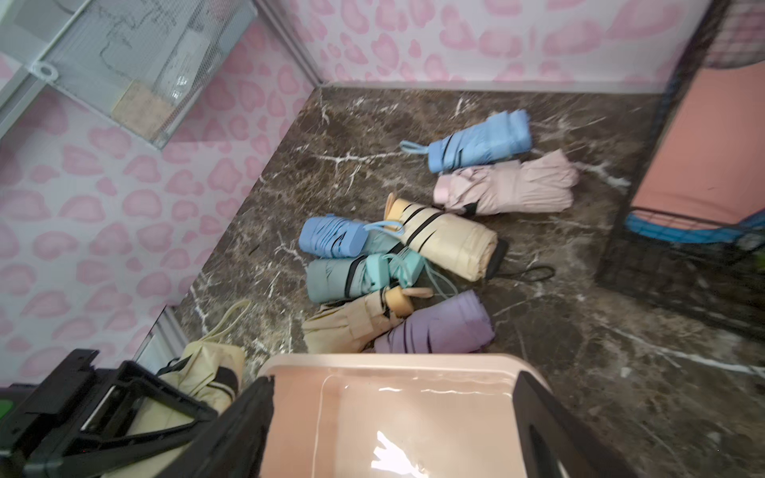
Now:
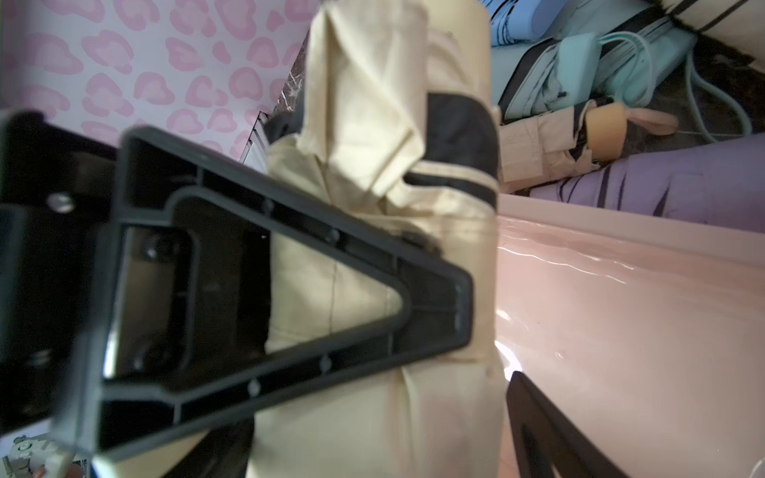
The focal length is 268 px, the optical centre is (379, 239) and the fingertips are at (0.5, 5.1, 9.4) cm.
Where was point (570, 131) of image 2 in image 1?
[379, 304]
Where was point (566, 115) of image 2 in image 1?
[376, 295]
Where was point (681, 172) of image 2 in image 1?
[431, 319]
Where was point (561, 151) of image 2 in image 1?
[379, 315]
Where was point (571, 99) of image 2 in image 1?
[377, 286]
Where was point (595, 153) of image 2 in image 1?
[398, 313]
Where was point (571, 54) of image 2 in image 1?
[372, 264]
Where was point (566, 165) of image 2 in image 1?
[385, 322]
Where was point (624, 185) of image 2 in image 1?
[412, 330]
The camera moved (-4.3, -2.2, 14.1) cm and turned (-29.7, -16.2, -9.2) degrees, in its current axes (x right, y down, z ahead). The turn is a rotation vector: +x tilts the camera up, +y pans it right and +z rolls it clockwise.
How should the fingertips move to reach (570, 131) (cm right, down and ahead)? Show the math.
In image 1: (379, 304)
Lens distortion: small
Corrected for the turn = (379, 304) rotated by (29.7, 16.2, 9.2) degrees = (459, 167)
Shift in x = 459 - 570 = -111 px
Pixels from centre = 459 - 379 = 80 px
Depth = (focal length * move right - pixels from centre * move ahead) / shift = (268 * (-4.3) - 80 * 14.1) / (-111) = (-1152.4 - 1128) / (-111) = -2280.4 / (-111) = 20.5 cm
Right of the camera ≈ 14.6 cm
Down from the camera ≈ -7.7 cm
Offset = (right, down, depth) - fingertips = (14.6, -7.7, 20.5) - (0.5, 5.1, 9.4) = (14.1, -12.8, 11.1) cm
Between the fingers? no
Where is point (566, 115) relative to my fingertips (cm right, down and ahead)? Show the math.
In image 1: (376, 295)
Lens distortion: small
Corrected for the turn = (376, 295) rotated by (29.7, 16.2, 9.2) degrees = (458, 157)
Shift in x = 458 - 566 = -108 px
Pixels from centre = 458 - 379 = 79 px
Depth = (focal length * move right - pixels from centre * move ahead) / shift = (268 * (-4.3) - 79 * 14.1) / (-108) = (-1152.4 - 1113.9) / (-108) = -2266.3 / (-108) = 21.0 cm
Right of the camera ≈ 14.7 cm
Down from the camera ≈ -9.1 cm
Offset = (right, down, depth) - fingertips = (14.7, -9.1, 21.0) - (0.5, 5.1, 9.4) = (14.2, -14.2, 11.6) cm
Between the fingers? no
